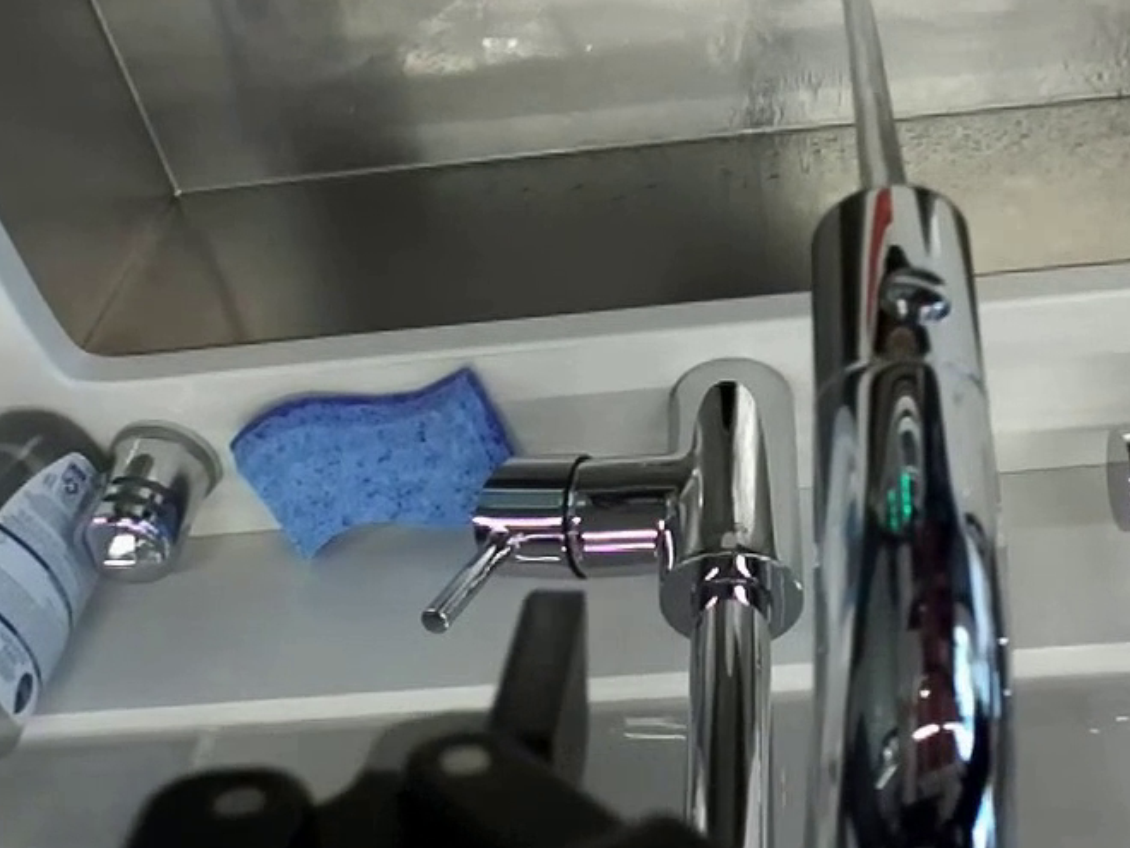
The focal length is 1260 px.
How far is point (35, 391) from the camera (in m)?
0.534
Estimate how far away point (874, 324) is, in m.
0.202
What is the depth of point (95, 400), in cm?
53.4
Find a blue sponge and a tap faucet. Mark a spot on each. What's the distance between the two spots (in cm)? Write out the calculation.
Blue sponge: pixel (351, 463), depth ≈ 53.4 cm
Tap faucet: pixel (678, 514), depth ≈ 47.2 cm
Gap across the image ≈ 14.1 cm
Depth gap = 53.4 - 47.2 = 6.2 cm
Total distance = sqrt(gap across the image^2 + depth gap^2) = sqrt(14.1^2 + 6.2^2) = 15.4 cm
